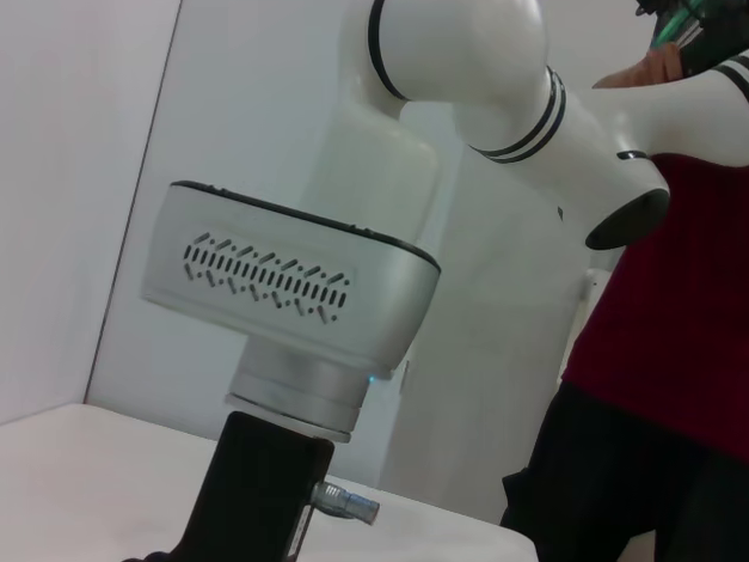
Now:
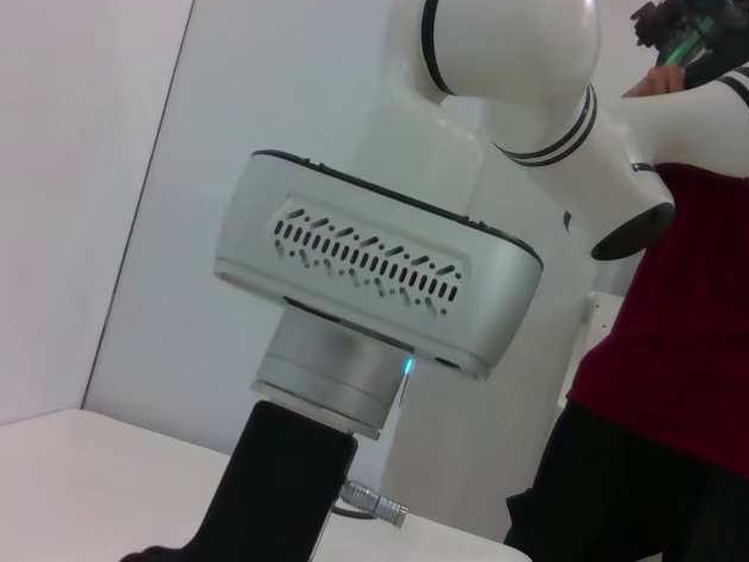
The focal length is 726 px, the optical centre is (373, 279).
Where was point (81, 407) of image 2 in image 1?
[84, 401]
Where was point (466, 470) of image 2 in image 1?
[467, 449]
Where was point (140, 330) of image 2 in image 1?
[138, 325]
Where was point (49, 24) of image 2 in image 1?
[36, 25]
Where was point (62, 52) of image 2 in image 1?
[50, 52]
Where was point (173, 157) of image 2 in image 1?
[166, 151]
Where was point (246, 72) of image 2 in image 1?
[237, 64]
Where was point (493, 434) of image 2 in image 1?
[493, 413]
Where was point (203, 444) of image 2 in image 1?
[204, 435]
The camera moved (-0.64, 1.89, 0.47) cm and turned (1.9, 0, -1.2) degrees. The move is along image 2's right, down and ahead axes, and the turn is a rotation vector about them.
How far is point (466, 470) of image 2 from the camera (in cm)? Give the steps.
Match in image 1: (467, 449)
Lens distortion: small
With the camera's turn undone = (467, 449) rotated by (-1.9, 0, 1.2) degrees = (464, 477)
Shift in y = 477 - 470 = 7 px, too small to triangulate
Depth by eye ~ 191.1 cm
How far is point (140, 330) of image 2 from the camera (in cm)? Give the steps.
Match in image 1: (138, 325)
Lens distortion: small
With the camera's turn undone = (138, 325) rotated by (-1.9, 0, 1.2) degrees = (136, 344)
Shift in y = 344 - 330 = 14 px
Pixels from centre = 344 - 279 = 65 px
Depth = (focal length * move down - pixels from centre * move ahead) / shift = (726 * 1.89 - 65 * 0.47) / 14 = (1372.14 - 30.55) / 14 = 1341.59 / 14 = 95.8 cm
